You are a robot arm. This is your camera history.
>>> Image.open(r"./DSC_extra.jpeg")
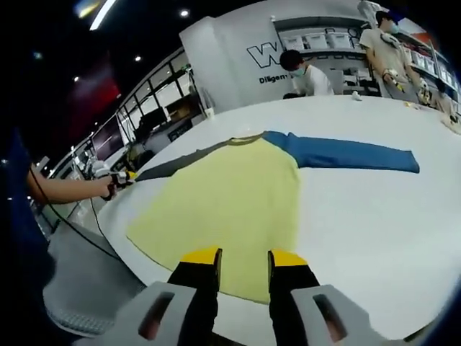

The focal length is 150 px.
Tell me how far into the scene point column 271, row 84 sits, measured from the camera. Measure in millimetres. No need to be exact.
2317mm.
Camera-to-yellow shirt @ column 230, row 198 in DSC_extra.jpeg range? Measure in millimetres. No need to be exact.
279mm.
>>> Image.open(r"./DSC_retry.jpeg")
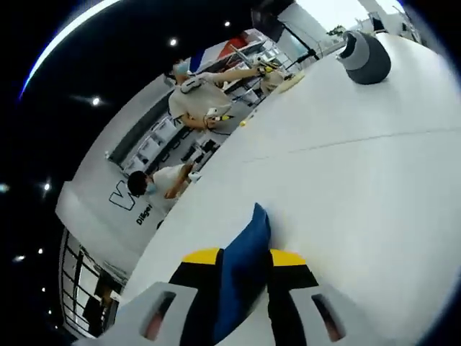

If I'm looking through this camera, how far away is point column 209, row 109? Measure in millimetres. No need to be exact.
Estimated at 1101mm.
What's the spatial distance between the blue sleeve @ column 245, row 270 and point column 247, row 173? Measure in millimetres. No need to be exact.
About 208mm, straight-line.
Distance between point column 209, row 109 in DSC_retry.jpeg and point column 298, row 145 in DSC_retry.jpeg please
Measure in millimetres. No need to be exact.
About 1076mm, straight-line.
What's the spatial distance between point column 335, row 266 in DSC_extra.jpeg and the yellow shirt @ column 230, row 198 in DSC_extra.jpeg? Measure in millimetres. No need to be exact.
206mm or so.
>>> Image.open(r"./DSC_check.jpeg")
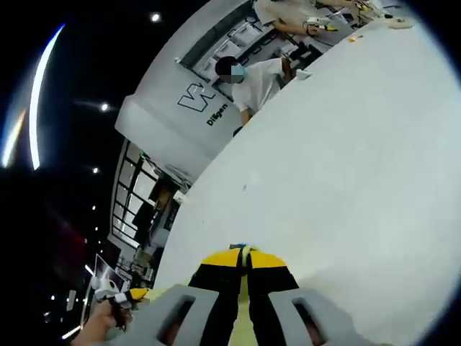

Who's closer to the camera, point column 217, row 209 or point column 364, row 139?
Point column 364, row 139 sits closer.
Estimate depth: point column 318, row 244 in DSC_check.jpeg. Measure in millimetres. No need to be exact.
Close to 149mm.
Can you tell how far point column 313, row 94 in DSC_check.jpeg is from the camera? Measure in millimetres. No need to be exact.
Looks like 307mm.
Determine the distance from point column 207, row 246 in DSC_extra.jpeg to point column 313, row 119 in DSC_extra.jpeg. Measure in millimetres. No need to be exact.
Somewhere around 545mm.
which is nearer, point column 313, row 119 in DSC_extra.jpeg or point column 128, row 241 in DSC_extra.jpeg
It looks like point column 128, row 241 in DSC_extra.jpeg is nearer.
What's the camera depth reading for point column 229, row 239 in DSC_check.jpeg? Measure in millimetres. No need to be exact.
That's 271mm.
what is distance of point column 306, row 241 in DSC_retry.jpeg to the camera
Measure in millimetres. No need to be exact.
About 106mm from the camera.
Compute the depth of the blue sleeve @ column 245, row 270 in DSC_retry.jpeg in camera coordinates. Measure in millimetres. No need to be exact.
Its depth is about 124mm.
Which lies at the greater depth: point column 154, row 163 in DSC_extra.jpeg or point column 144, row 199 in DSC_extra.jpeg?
Point column 154, row 163 in DSC_extra.jpeg is deeper.
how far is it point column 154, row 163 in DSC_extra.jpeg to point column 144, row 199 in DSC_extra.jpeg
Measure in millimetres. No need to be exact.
About 336mm, straight-line.
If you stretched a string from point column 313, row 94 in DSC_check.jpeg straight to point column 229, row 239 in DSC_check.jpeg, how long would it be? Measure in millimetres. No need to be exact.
It's about 389mm.
